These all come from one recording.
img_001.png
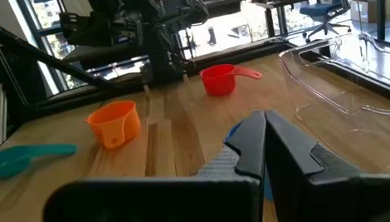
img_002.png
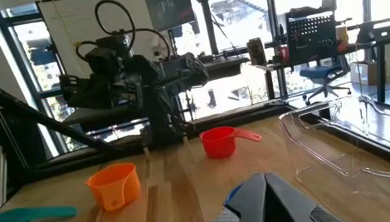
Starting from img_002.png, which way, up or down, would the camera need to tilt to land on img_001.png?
down

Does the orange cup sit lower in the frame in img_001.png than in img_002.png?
no

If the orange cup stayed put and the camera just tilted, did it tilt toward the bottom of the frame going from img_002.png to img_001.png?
yes

